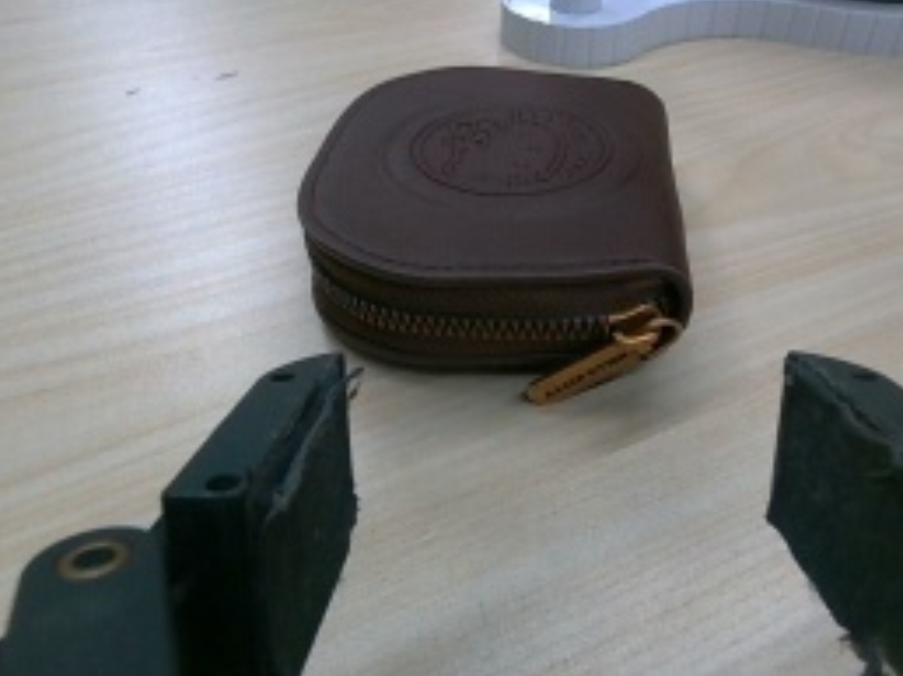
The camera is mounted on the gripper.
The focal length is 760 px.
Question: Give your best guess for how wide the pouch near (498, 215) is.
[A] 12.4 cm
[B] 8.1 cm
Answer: [B] 8.1 cm

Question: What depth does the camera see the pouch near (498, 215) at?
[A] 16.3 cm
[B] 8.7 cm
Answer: [A] 16.3 cm

